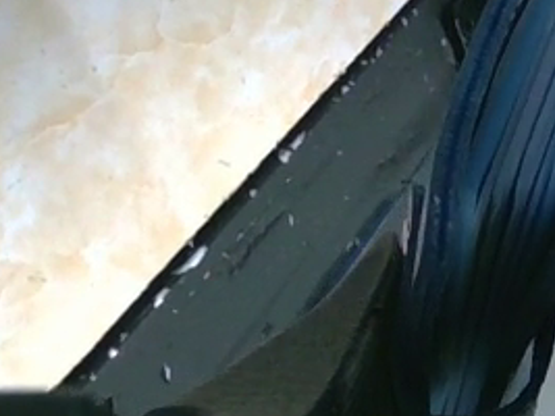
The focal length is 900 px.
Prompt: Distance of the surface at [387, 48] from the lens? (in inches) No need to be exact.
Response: Somewhere near 16 in.

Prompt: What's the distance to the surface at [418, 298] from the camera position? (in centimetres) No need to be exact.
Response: Around 12 cm.

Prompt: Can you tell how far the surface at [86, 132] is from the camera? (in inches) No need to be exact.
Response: Roughly 12 in from the viewpoint.

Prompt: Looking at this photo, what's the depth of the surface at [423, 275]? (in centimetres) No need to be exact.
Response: About 12 cm.

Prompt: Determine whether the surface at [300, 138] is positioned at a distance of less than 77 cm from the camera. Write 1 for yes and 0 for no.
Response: 1

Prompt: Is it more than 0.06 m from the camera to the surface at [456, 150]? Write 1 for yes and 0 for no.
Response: 1

